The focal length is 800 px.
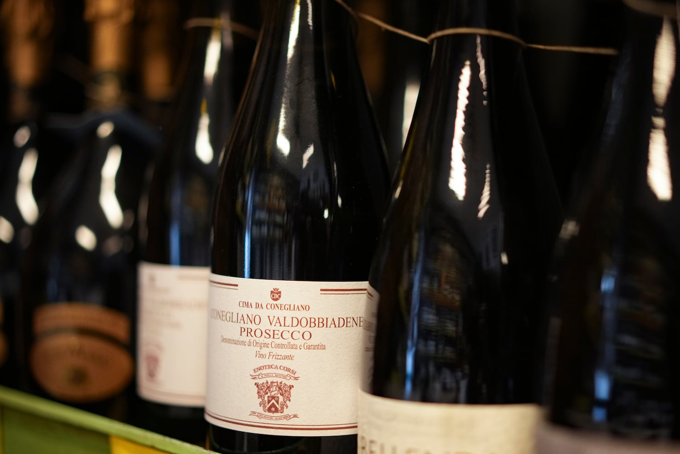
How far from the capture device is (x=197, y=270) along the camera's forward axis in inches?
26.2

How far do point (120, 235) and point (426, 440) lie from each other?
0.50m

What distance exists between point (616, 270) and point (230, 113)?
0.46 m

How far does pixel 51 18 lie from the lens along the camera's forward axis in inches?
38.4

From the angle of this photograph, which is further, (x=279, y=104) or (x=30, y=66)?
(x=30, y=66)

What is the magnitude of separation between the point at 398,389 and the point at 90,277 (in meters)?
0.45

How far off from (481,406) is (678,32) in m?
0.22

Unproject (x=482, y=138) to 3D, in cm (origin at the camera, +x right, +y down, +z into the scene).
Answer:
(9, -5, 49)

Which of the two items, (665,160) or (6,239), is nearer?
(665,160)

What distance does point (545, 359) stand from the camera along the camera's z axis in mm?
419

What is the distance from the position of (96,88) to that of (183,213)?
0.23m

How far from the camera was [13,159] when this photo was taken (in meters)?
1.00

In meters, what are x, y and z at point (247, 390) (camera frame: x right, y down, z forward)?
(-0.06, 0.11, 0.51)

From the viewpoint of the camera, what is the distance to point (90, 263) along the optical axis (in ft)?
2.66

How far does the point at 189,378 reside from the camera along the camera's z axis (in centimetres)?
66

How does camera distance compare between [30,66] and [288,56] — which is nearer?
[288,56]

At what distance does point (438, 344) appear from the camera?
17.8 inches

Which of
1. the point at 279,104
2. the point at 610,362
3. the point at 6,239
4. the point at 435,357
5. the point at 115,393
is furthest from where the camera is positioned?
the point at 6,239

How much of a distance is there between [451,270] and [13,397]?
1.31ft

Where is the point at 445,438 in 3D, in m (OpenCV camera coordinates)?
(0.06, 0.11, 0.42)

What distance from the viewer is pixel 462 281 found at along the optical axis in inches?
18.0

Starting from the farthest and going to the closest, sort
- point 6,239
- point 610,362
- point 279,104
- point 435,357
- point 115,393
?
point 6,239 > point 115,393 > point 279,104 > point 435,357 > point 610,362

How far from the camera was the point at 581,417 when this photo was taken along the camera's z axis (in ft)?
1.27
